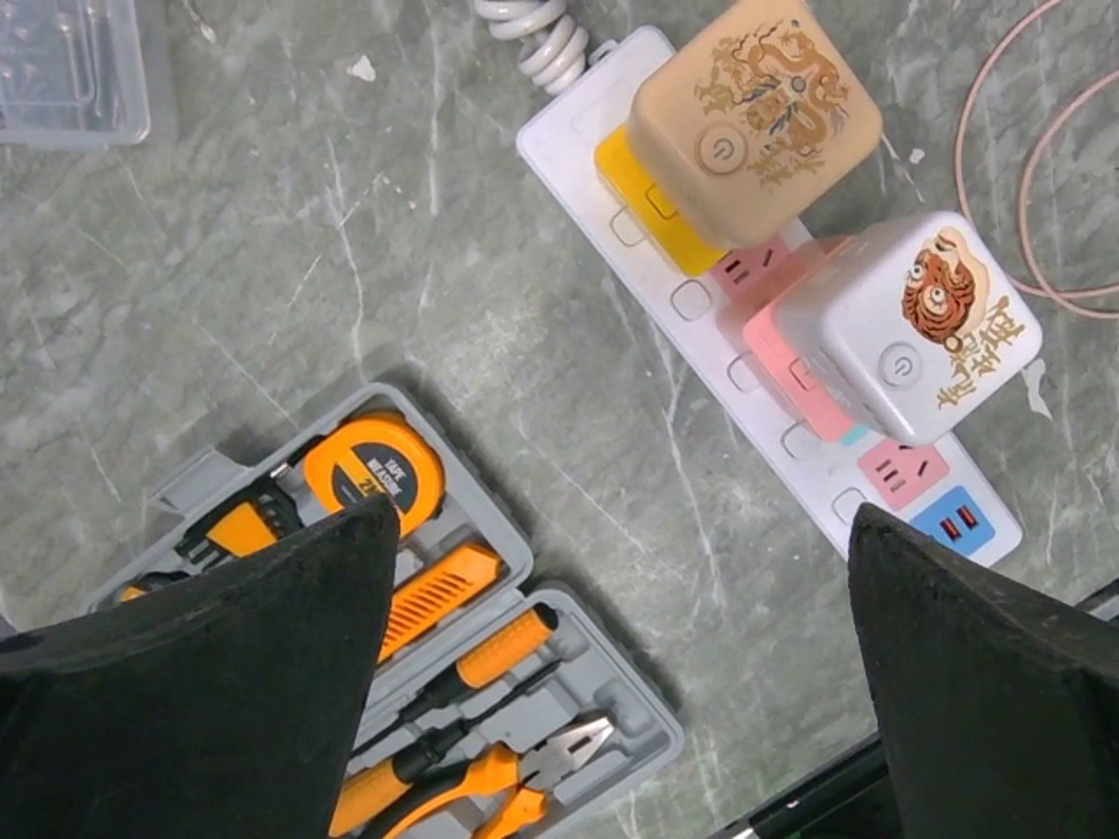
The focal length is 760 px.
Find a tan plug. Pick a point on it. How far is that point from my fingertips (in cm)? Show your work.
Where the fingertips would meet: pixel (622, 513), depth ~ 14.9 cm
Tan plug: pixel (754, 114), depth ~ 21.1 cm
Forward = object depth - fingertip depth = 21.1 - 14.9 = 6.2 cm
Right of the fingertips ~ 3.4 cm
Down from the fingertips ~ -10.4 cm
Straight-line distance = sqrt(forward**2 + right**2 + down**2) = sqrt(6.2**2 + 3.4**2 + (-10.4)**2) = 12.6 cm
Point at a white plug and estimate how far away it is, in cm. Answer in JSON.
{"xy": [911, 324], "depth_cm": 22.6}
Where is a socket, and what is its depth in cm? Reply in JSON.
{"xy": [736, 376], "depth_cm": 34.5}
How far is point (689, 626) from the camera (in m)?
0.409
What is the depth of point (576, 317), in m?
0.369
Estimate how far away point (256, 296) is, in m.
0.359
